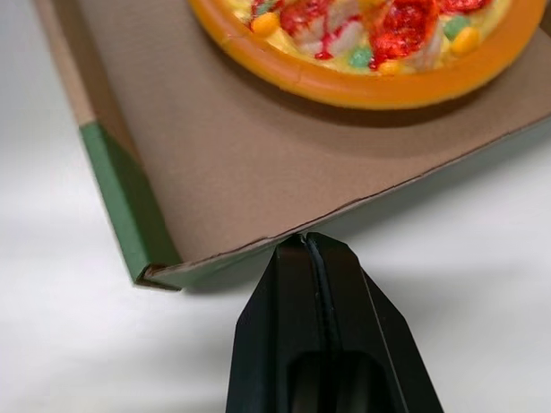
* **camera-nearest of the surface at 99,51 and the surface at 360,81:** surface at 360,81
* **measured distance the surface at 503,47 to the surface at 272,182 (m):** 0.113
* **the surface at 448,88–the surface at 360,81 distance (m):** 0.035
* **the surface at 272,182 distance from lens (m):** 0.145
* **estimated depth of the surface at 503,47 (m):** 0.145
